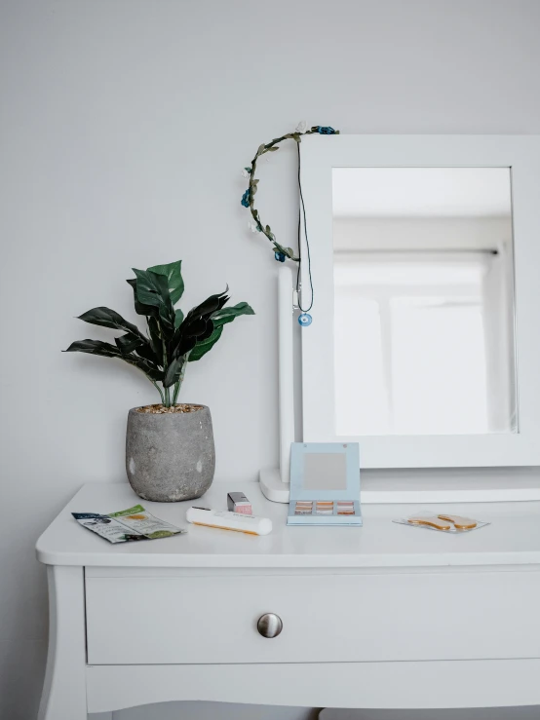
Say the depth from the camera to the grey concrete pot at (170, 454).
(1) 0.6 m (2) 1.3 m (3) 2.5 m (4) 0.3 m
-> (2)
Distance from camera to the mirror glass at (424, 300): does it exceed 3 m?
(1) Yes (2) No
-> (2)
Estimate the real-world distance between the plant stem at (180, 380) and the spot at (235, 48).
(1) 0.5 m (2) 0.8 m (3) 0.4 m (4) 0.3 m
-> (1)
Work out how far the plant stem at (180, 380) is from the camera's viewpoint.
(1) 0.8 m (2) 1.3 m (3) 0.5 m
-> (2)
